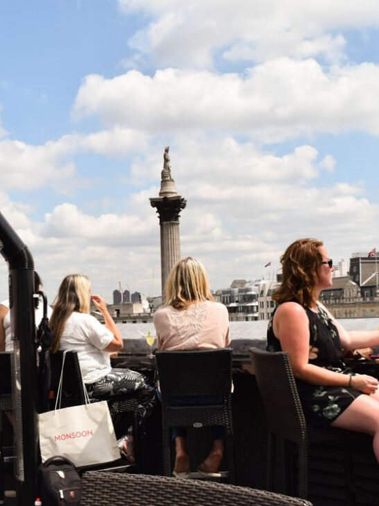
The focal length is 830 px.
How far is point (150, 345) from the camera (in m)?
7.094
